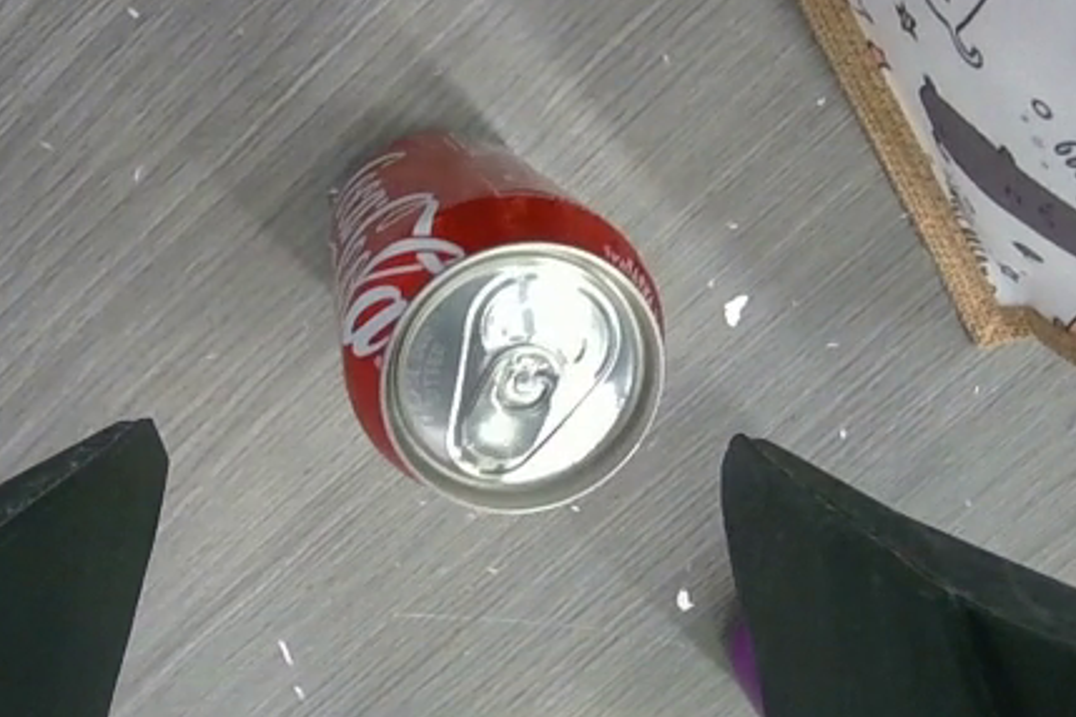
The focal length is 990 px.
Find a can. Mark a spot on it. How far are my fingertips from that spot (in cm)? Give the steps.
Where the fingertips would meet: at (439, 441), depth: about 14.9 cm
Can: at (500, 319), depth: about 17.9 cm
Ahead = object depth - fingertip depth = 17.9 - 14.9 = 3.0 cm
Right of the fingertips: about 1.1 cm
Down from the fingertips: about -1.9 cm
Total distance = sqrt(ahead^2 + right^2 + down^2) = sqrt(3.0^2 + 1.1^2 + (-1.9)^2) = 3.7 cm
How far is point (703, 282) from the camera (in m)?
0.306
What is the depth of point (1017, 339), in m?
0.327
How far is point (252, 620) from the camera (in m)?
0.321
